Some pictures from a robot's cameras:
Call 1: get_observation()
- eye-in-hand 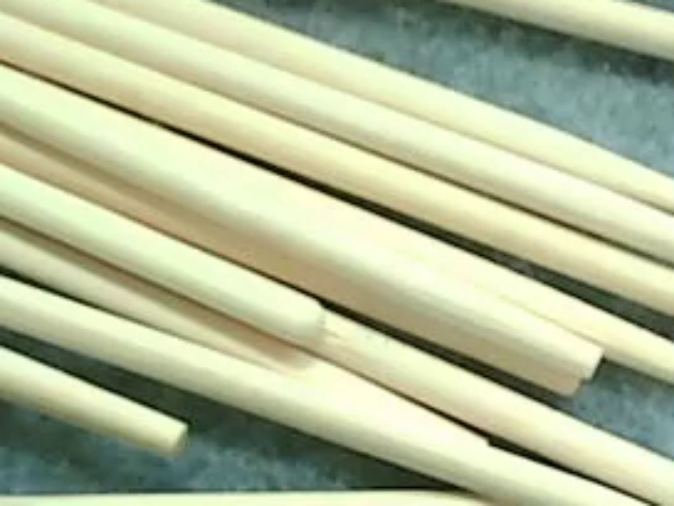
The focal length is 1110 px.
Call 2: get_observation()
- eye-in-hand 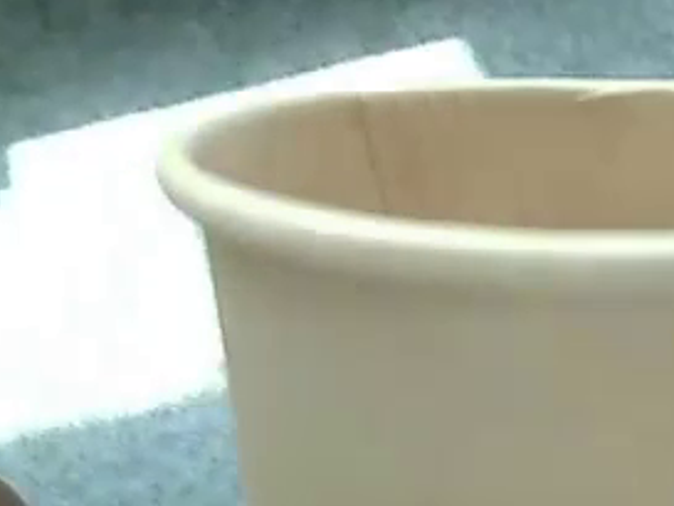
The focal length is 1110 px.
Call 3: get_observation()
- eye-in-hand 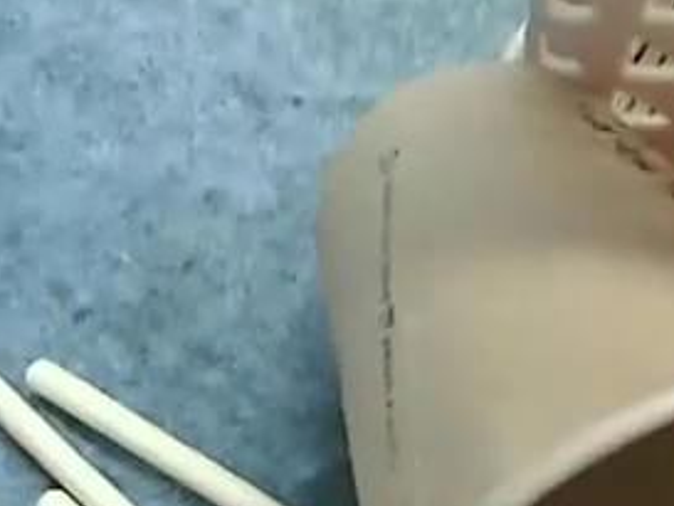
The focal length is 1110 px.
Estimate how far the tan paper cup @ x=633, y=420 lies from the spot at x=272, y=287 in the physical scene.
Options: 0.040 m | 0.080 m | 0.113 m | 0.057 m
0.113 m
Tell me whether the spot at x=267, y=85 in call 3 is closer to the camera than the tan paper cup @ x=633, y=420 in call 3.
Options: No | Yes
No
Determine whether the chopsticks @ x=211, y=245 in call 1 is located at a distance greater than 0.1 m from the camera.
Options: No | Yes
Yes
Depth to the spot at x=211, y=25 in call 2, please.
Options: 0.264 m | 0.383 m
0.383 m
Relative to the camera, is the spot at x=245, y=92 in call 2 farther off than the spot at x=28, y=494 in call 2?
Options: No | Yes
Yes
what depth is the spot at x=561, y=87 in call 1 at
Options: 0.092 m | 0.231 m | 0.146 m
0.146 m
